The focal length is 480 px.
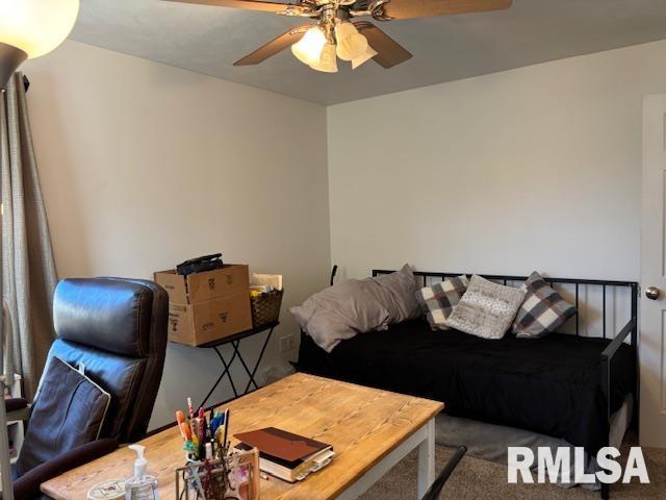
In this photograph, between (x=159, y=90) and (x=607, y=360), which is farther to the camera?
(x=159, y=90)

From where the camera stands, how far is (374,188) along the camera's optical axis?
407cm

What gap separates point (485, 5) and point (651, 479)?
7.62 ft

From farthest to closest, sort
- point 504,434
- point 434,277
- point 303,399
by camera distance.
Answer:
point 434,277 > point 504,434 > point 303,399

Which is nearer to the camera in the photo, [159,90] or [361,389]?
[361,389]

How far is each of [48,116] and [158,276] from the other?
1.01m

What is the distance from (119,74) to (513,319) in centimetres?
279

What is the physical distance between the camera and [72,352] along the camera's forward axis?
5.93ft

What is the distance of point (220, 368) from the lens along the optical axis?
334cm

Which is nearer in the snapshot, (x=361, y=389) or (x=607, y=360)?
(x=361, y=389)

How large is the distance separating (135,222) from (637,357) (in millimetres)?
3032

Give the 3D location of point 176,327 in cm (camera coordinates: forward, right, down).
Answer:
(270, -88, 43)

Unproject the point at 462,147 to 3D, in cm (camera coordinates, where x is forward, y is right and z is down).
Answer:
(358, 96, -76)

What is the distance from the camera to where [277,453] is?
117 centimetres

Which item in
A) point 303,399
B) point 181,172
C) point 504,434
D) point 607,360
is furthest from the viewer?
point 181,172

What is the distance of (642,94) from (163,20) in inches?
108

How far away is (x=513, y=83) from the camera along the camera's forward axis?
10.9 feet

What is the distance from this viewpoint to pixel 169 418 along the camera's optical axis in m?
3.00

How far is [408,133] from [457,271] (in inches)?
45.3

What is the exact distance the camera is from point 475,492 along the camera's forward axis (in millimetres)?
2322

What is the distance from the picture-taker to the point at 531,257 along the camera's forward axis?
3342 mm

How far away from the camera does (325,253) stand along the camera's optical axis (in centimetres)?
429

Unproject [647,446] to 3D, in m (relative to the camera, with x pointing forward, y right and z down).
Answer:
(2.68, 1.75, 1.09)
